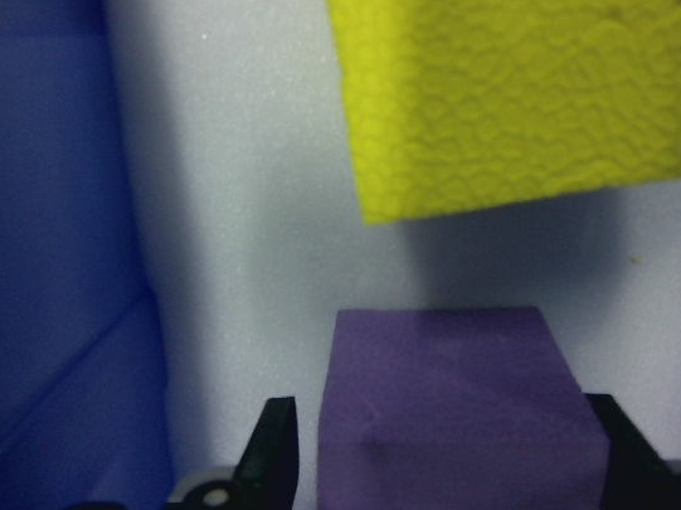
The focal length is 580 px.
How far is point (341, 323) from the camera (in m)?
0.164
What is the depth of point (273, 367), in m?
0.176
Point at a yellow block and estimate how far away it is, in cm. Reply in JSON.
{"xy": [514, 59], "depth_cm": 9.2}
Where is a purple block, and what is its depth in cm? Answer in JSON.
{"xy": [457, 413], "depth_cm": 12.1}
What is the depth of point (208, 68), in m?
0.152
